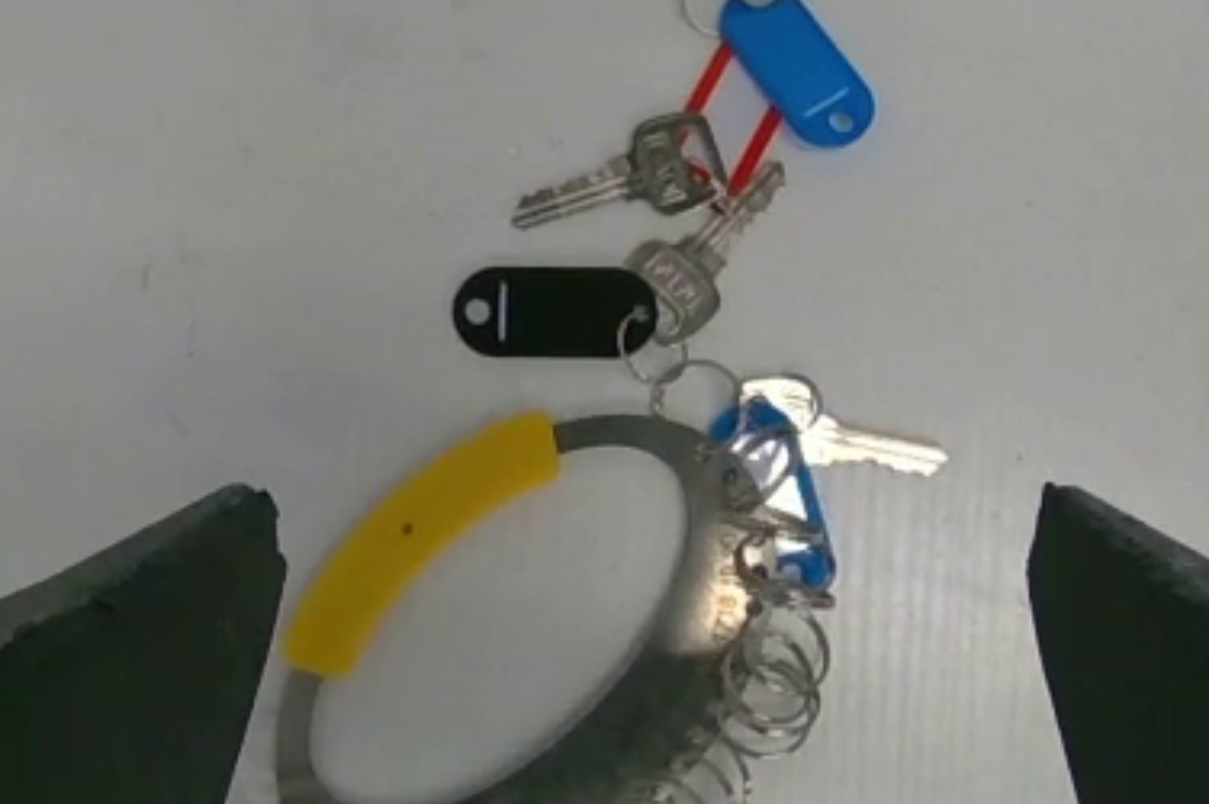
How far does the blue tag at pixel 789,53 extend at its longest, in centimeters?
I'd guess 4.4cm.
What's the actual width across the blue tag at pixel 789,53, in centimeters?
Around 2.2cm across.
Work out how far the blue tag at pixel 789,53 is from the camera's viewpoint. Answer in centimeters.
Roughly 31.1cm from the viewpoint.
